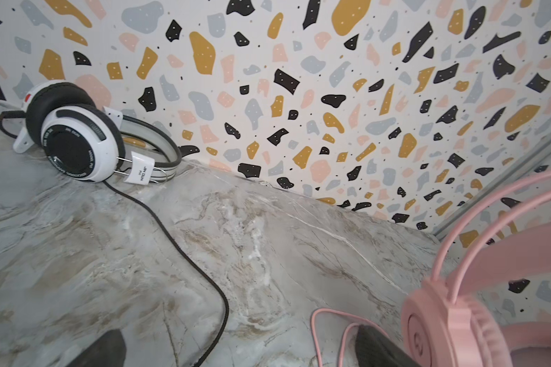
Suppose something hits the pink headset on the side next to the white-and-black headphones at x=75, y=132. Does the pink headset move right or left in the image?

Right.

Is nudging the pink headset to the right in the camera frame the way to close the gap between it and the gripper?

No.

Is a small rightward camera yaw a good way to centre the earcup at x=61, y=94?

No.

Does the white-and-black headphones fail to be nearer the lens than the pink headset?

Yes.

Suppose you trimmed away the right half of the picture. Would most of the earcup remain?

Yes.

